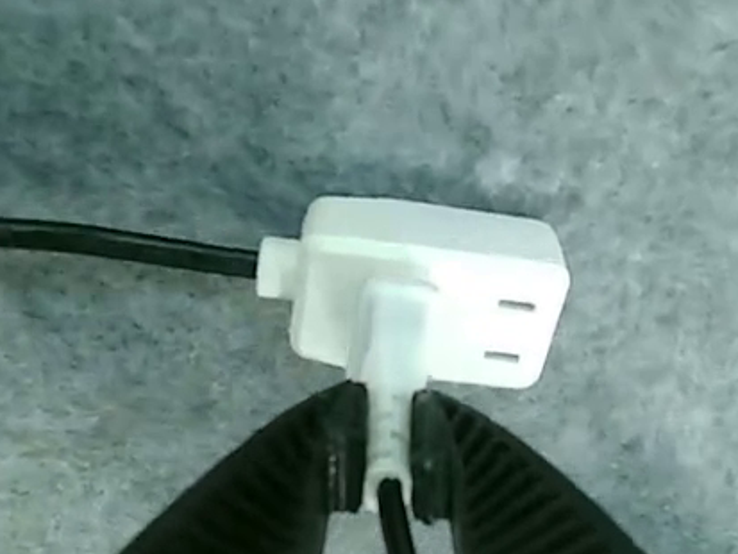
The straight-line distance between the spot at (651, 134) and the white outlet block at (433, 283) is 53 mm.
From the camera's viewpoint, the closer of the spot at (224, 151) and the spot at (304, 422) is the spot at (304, 422).
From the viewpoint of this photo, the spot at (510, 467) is 108 mm away.
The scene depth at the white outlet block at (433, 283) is 132 mm.
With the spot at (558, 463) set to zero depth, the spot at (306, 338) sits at -48 mm.
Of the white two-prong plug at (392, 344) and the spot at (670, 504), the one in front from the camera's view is the white two-prong plug at (392, 344).
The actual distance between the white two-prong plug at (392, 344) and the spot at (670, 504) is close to 106 mm.
